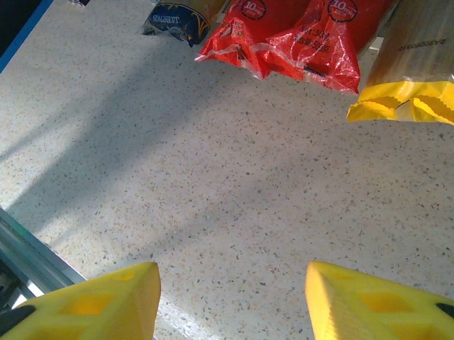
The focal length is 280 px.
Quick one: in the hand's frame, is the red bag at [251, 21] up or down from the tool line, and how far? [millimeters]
You'd move 84mm up.
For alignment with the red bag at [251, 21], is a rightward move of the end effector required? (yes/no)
yes
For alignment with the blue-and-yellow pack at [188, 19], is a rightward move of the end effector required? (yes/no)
no
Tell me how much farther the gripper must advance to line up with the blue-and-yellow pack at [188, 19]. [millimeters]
Roughly 244mm.
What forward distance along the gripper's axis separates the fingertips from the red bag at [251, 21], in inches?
That'd be 7.5in.
